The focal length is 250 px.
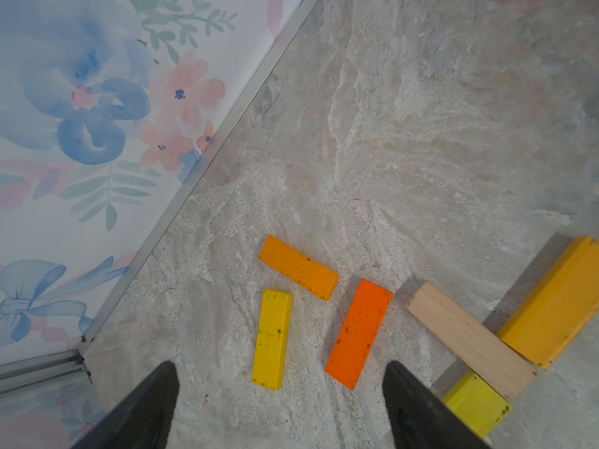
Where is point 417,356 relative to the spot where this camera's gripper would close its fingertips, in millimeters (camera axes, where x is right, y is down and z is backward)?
(108, 56, -130)

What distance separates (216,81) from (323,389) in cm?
36.3

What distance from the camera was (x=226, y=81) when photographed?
337mm

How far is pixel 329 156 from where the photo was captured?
11.08 inches

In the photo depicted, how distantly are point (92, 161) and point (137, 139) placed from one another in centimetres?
5.4

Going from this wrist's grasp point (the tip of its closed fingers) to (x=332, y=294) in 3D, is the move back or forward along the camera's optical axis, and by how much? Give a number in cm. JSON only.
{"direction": "forward", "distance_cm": 16.3}

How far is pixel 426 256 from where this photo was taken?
0.234 meters

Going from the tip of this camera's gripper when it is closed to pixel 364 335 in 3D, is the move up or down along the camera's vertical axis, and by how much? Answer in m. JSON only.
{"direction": "down", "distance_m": 0.041}

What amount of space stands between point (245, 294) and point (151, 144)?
0.706 ft

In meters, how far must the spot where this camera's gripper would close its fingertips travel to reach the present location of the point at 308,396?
0.190

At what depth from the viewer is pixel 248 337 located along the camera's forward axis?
0.281 metres

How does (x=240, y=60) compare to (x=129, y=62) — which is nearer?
(x=129, y=62)

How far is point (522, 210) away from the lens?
0.711 feet

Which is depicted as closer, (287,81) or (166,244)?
(287,81)

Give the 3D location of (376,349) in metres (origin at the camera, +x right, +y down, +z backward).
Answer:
(0.069, 0.108, -0.236)

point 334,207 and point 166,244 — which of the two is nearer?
point 334,207

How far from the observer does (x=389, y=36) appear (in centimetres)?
28.0

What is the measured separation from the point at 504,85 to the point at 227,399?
401 mm

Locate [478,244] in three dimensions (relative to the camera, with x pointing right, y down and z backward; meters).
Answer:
(0.150, 0.016, -0.223)

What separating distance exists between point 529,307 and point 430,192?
0.352 ft

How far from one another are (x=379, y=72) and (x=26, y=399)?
0.626m

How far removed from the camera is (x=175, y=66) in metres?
0.281

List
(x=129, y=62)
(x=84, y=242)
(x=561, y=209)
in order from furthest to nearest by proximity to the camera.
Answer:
1. (x=84, y=242)
2. (x=129, y=62)
3. (x=561, y=209)

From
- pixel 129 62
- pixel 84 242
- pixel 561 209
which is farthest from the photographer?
pixel 84 242

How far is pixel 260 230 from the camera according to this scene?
0.297 m

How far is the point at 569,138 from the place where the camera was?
21.5 cm

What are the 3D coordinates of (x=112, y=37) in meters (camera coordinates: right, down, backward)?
(-0.178, -0.167, -0.228)
